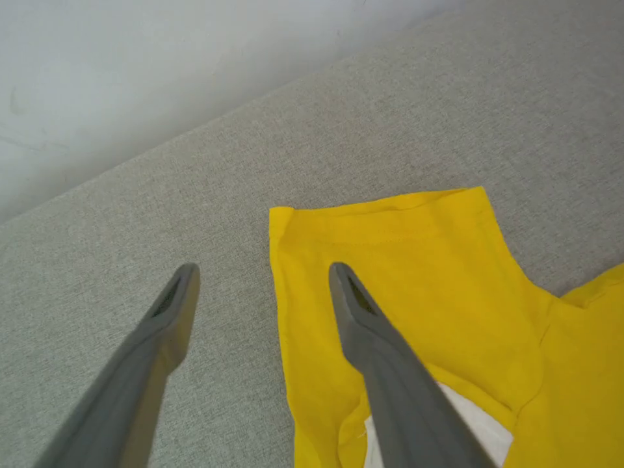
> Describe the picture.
Two dark gripper fingers are open above a yellow piece of fabric with a white patch, lying on a grey surface.
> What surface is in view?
A plain, speckled grey surface that meets a paler area at the upper left.
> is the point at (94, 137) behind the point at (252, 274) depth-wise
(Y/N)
Y
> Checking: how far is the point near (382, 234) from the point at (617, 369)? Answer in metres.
0.134
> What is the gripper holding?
The gripper is open and doesn't appear to be holding anything.
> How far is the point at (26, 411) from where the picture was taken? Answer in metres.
0.171
